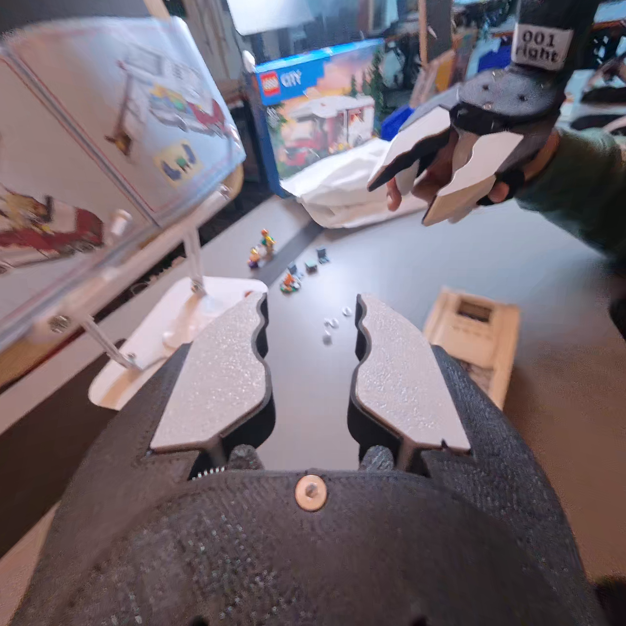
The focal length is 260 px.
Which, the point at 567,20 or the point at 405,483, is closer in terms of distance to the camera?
the point at 405,483

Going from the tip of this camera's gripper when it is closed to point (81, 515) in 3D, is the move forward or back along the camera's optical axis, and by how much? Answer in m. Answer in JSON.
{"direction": "back", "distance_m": 0.095}

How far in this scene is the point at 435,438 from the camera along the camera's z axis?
6.3 centimetres

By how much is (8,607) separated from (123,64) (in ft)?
1.406

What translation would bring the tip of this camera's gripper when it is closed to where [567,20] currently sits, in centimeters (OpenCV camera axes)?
(16.6, -18.1, 2.6)

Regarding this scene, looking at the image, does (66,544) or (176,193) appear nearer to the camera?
(66,544)

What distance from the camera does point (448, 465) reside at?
5.8 centimetres

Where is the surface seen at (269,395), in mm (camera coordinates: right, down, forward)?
(-12, 23, 73)

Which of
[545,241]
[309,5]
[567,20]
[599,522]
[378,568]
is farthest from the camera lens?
[309,5]

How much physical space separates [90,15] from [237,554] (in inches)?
13.25

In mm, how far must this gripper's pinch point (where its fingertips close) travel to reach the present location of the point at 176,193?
181

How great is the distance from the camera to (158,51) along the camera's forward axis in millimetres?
232

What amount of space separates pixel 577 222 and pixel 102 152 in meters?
0.460

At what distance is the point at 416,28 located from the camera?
107.19 inches

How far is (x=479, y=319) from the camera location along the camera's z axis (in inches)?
9.20

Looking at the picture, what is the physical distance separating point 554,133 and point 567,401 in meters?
0.252

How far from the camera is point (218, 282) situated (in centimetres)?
42.9

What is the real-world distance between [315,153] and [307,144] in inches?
1.02

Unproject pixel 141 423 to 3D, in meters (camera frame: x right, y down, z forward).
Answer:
(-0.043, 0.028, 0.066)

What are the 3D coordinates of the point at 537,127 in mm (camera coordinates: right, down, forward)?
(166, -137, 195)

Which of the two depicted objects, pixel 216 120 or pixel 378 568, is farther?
pixel 216 120

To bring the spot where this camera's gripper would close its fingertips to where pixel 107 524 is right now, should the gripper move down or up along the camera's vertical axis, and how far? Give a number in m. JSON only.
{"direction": "down", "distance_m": 0.048}

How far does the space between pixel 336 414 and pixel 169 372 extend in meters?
0.218

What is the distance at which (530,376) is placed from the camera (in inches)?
10.62

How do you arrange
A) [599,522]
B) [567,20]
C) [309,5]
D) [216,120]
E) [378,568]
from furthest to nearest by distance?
[309,5]
[216,120]
[599,522]
[567,20]
[378,568]

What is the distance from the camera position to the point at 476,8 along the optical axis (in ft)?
13.473

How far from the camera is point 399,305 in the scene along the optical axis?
0.355 metres
